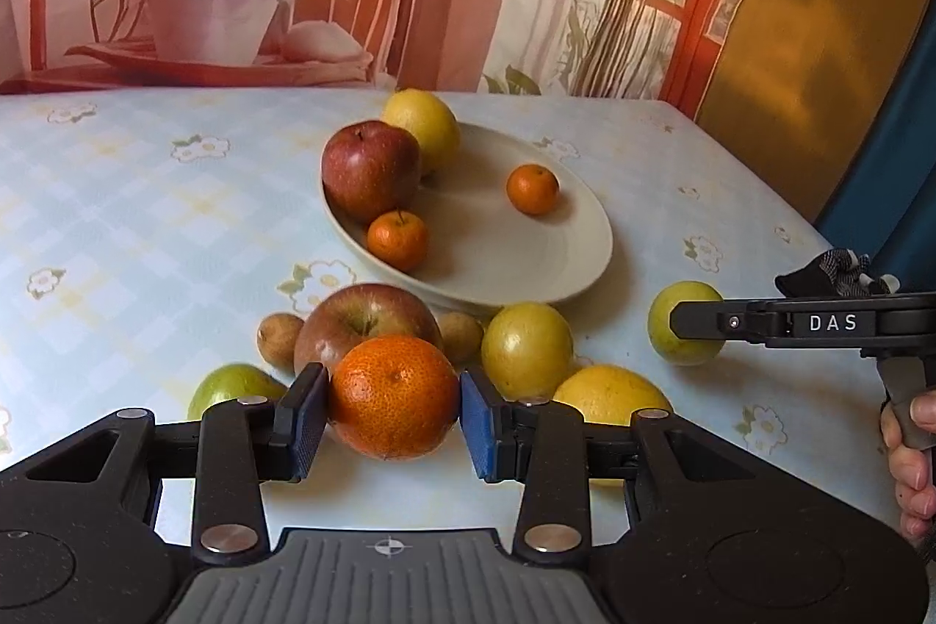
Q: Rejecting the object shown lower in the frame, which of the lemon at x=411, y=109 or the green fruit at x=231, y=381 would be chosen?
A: The lemon
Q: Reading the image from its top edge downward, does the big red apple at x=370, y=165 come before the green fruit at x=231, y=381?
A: Yes
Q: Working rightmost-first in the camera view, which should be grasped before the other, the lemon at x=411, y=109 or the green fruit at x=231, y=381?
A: The lemon
